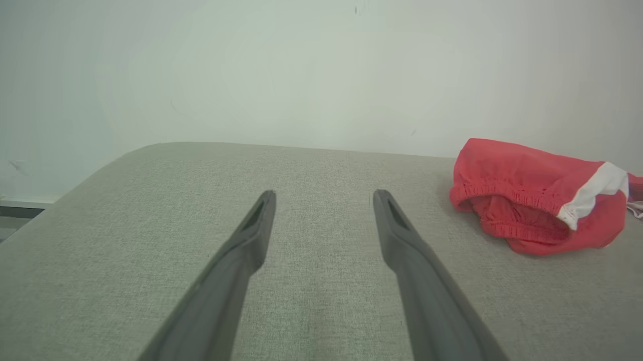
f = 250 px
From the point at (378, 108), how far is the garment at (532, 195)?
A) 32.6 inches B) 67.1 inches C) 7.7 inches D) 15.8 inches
D) 15.8 inches

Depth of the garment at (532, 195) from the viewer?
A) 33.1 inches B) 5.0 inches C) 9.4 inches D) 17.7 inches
C) 9.4 inches

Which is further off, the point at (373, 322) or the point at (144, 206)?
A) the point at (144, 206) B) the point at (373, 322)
A) the point at (144, 206)

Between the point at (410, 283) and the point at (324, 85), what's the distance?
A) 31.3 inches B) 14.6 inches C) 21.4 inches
C) 21.4 inches

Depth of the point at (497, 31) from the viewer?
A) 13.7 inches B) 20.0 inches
B) 20.0 inches

